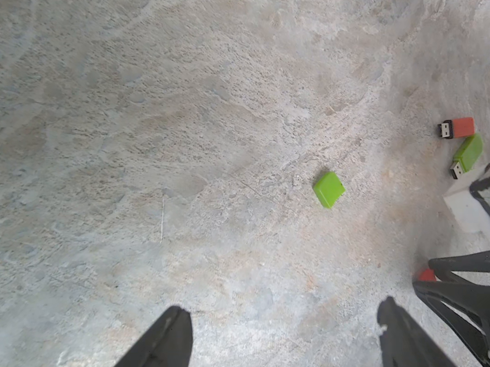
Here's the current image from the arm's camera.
Of the red usb drive at (455, 129) and the green cap at (329, 190), which one is closer to the gripper's fingertips? green cap
Horizontally in the image, is the green usb drive at (466, 156) on the left or the right of the green cap at (329, 190)? right
